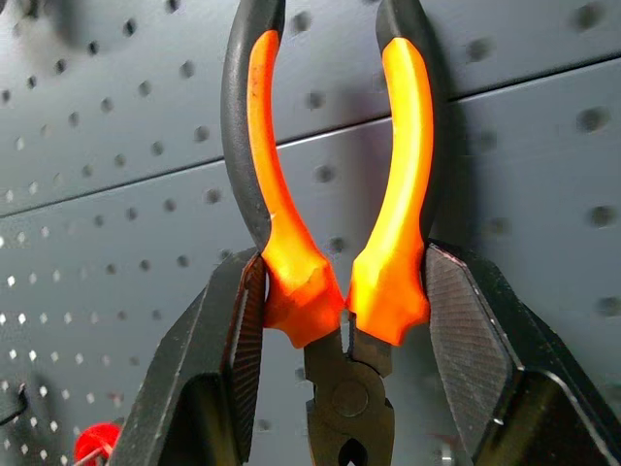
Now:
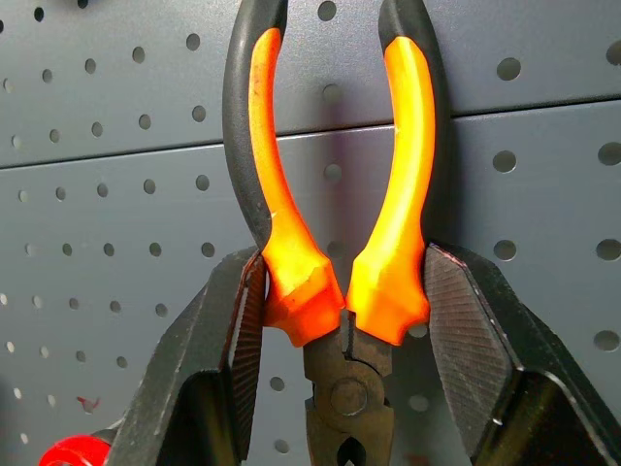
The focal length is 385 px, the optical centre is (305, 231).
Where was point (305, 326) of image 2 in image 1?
moved
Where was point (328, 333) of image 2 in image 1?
moved
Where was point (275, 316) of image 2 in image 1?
on the gripper
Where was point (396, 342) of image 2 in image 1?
on the gripper
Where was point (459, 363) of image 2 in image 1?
on the gripper
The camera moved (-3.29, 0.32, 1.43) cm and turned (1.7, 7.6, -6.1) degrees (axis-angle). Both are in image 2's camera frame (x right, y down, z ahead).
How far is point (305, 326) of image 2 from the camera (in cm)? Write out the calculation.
In image 1: it moved, so can't triangulate
Depth: about 8.7 cm
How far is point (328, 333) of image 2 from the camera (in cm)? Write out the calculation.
In image 1: it moved, so can't triangulate
Depth: about 8.8 cm
